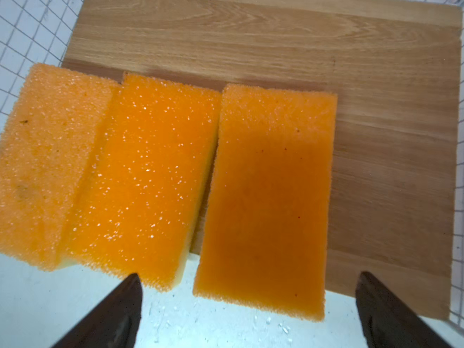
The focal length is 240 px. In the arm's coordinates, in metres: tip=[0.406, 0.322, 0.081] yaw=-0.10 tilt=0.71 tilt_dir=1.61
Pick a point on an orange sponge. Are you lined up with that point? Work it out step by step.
Orange sponge: at (264, 240)
Spot straight below the gripper: (250, 266)
Gap right in the image ≈ 0.008 m
Gap up in the image ≈ 0.013 m
Image right, in the arm's axes = (cos(yaw), sin(yaw)) = (cos(-0.10), sin(-0.10)) = (0.995, -0.100)
Image up, in the arm's axes = (-sin(yaw), cos(yaw)) = (0.100, 0.995)
Move = gap right · image right + gap up · image up = 0.008 · (0.995, -0.100) + 0.013 · (0.100, 0.995) = (0.009, 0.012) m
Target = tip + move = (0.406, 0.322) + (0.009, 0.012) = (0.415, 0.334) m
Distance to move = √(0.009² + 0.012²) = 0.015 m
Lined up (within 0.02 m)? 0.015 < 0.02, so yes
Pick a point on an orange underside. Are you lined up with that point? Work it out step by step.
Orange underside: at (140, 197)
Spot straight below the gripper: (250, 266)
Gap right in the image ≈ -0.065 m
Gap up in the image ≈ 0.035 m
Image right, in the arm's axes = (cos(yaw), sin(yaw)) = (cos(-0.10), sin(-0.10)) = (0.995, -0.100)
Image up, in the arm's axes = (-sin(yaw), cos(yaw)) = (0.100, 0.995)
Move = gap right · image right + gap up · image up = -0.065 · (0.995, -0.100) + 0.035 · (0.100, 0.995) = (-0.061, 0.041) m
Target = tip + move = (0.406, 0.322) + (-0.061, 0.041) = (0.345, 0.363) m
Distance to move = √((-0.061)² + 0.041²) = 0.073 m
Lined up (within 0.02 m)? 0.073 ≥ 0.02, so no
